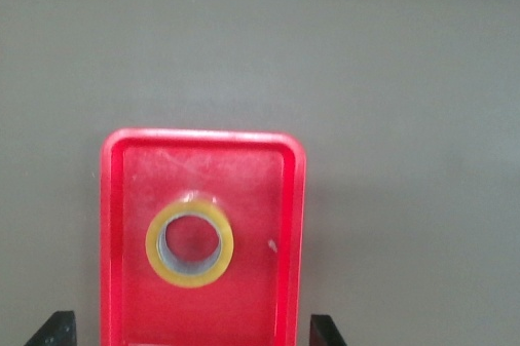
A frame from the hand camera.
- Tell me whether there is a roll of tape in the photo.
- Yes, there is a roll of tape in the photo.
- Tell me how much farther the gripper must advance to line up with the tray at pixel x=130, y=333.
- Approx. 382 mm.
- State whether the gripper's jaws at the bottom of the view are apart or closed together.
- Apart
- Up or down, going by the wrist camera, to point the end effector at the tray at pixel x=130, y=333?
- Down.
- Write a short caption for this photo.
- A roll of yellowish tape rests in a red tray on a plain grey surface.
